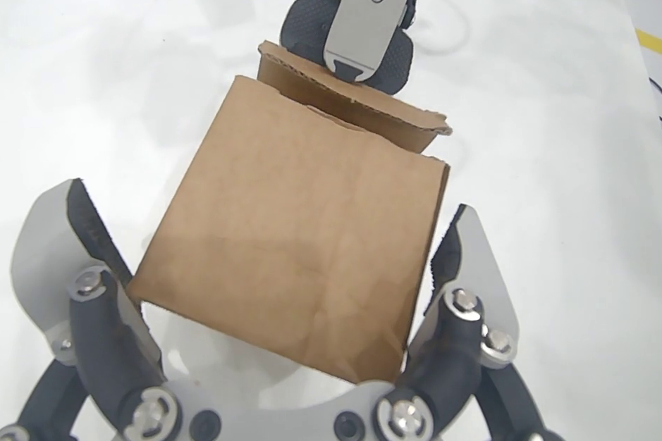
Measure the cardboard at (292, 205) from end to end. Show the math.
True size ~ 8.0 cm
Edges: (190, 166), (427, 257)
Size in the image = sqrt((427 - 190)**2 + (257 - 166)**2) = 254 px
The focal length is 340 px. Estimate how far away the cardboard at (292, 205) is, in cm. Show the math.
Distance = focal length * true size / size in the image = 340 * 8.0 / 254 = 10.7 cm
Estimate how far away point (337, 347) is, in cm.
9.1
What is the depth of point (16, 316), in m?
0.148
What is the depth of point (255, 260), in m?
0.095
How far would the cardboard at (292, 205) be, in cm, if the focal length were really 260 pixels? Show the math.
Distance = focal length * true size / size in the image = 260 * 8.0 / 254 = 8.2 cm
